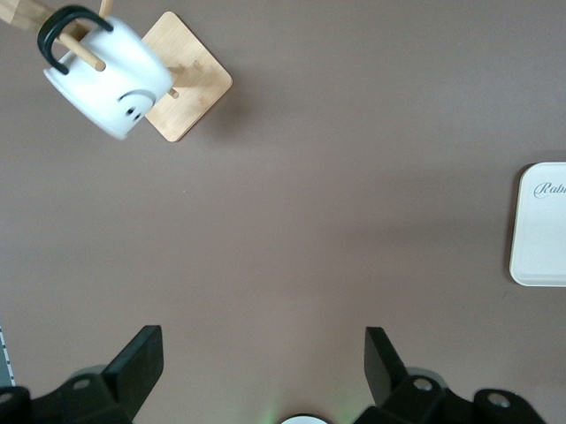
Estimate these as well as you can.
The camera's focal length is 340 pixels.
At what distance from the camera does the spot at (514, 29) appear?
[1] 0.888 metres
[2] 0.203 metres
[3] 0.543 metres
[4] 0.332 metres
[3]
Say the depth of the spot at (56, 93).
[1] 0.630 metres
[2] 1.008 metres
[1]
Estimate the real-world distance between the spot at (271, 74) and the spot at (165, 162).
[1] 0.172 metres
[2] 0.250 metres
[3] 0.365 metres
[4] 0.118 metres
[2]
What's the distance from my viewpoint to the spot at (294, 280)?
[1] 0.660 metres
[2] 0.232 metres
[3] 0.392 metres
[1]
